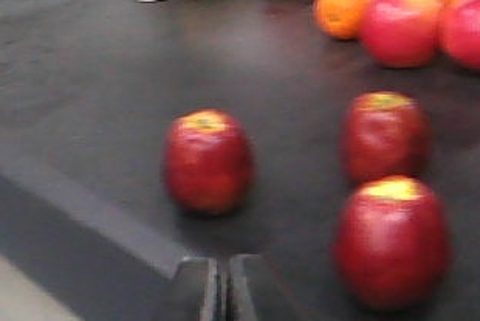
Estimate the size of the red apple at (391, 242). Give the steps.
True span ~ 8.0 cm
Edges: (378, 181), (405, 308)
Span in pixels = sqrt((405 - 378)**2 + (308 - 181)**2) = 130 px
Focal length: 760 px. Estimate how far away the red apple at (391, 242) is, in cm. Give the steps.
Depth = focal length * true span / span in pixels = 760 * 8.0 / 130 = 46.8 cm
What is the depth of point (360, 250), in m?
0.47
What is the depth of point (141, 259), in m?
0.46
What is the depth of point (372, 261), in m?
0.47
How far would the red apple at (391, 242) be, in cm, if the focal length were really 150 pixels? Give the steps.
Depth = focal length * true span / span in pixels = 150 * 8.0 / 130 = 9.2 cm
